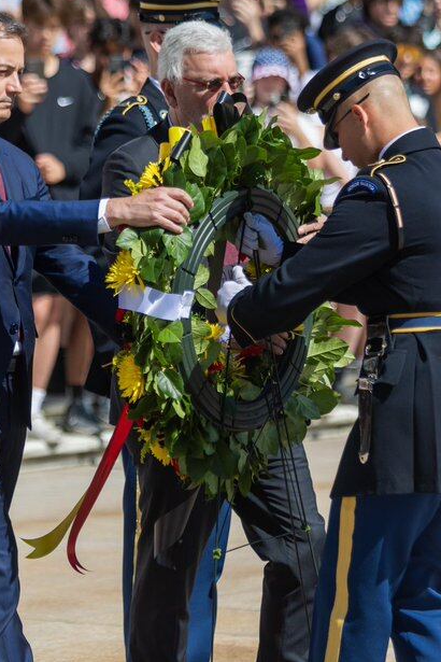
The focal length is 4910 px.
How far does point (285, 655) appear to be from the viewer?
14.6 metres

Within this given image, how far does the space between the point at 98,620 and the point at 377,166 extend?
5692 millimetres

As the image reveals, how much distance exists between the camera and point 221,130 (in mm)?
13813

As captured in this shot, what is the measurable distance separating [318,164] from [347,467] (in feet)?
41.3

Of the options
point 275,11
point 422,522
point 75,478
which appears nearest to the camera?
point 422,522

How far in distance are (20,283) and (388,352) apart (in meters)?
1.47

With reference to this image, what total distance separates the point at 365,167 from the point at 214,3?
2.18m

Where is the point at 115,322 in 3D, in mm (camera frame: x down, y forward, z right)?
(-24, 13804, -295)

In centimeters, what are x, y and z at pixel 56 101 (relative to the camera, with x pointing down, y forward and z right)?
(-116, 2488, -83)

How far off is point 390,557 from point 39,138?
12226mm

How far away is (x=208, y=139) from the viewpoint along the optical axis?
43.9ft

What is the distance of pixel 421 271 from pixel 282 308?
39cm

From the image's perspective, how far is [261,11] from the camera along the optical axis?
31.5 m

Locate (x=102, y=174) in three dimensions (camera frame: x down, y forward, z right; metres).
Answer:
(-0.47, 14.84, -0.36)

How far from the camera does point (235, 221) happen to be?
44.5ft

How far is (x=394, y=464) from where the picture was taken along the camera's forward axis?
12522mm

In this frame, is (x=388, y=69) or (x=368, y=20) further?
(x=368, y=20)

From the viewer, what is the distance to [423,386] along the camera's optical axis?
41.5 ft

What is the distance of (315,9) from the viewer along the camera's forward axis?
34974 mm

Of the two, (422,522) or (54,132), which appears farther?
(54,132)

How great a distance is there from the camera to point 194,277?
13281 mm

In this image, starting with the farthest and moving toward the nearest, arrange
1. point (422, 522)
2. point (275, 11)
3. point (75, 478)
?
point (275, 11) → point (75, 478) → point (422, 522)

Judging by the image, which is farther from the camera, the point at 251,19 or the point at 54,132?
the point at 251,19
